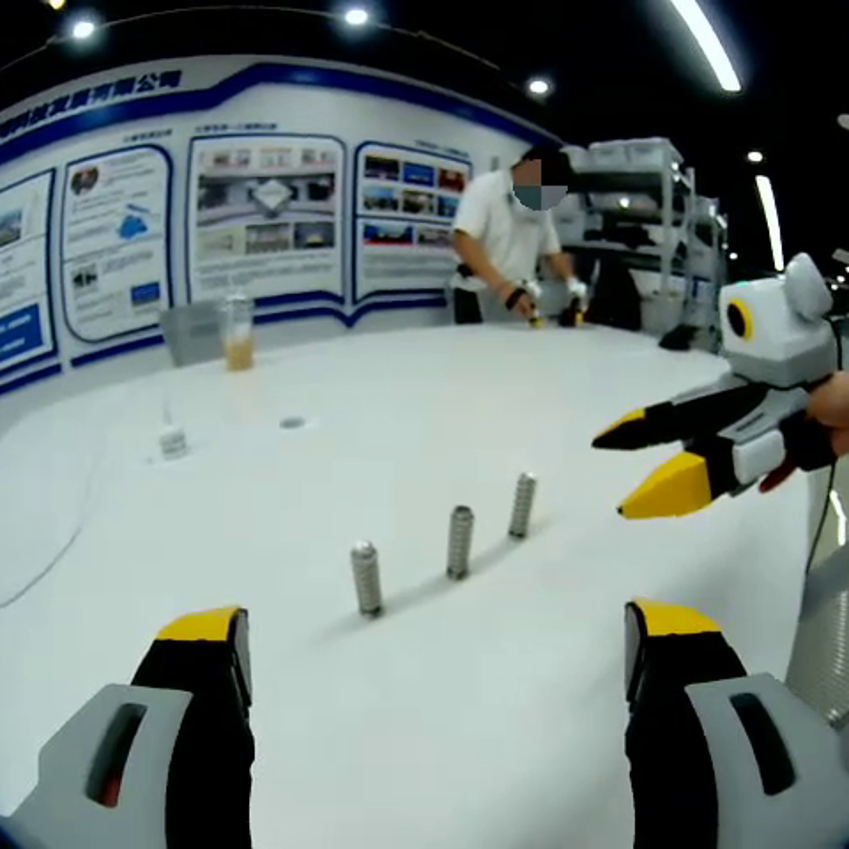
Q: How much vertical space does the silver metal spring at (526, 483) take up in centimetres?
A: ~5.6 cm
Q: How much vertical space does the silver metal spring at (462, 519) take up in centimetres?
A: ~5.6 cm
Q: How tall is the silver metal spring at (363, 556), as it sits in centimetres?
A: ~5.6 cm
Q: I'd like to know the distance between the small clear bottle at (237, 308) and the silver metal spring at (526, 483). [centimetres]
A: ~74.2 cm
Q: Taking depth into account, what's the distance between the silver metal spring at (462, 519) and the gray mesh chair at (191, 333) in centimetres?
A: ~158.0 cm
